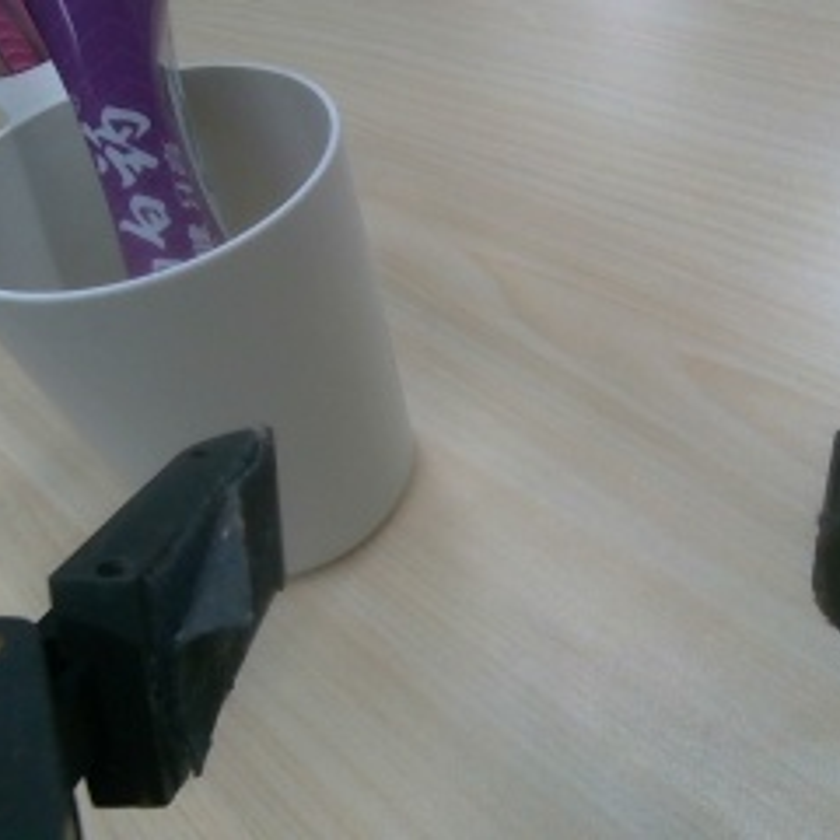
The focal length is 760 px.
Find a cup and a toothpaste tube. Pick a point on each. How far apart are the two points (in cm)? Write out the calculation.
Cup: at (194, 351), depth ≈ 12.8 cm
Toothpaste tube: at (106, 36), depth ≈ 12.9 cm
Difference in the image plane ≈ 5.6 cm
Depth difference = 12.9 - 12.8 = 0.1 cm
Straight-line distance = √(difference in the image plane² + depth difference²) = √(5.6² + 0.1²) = 5.6 cm
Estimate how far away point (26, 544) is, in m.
0.209
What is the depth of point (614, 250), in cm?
26.1
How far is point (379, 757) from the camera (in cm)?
16.1
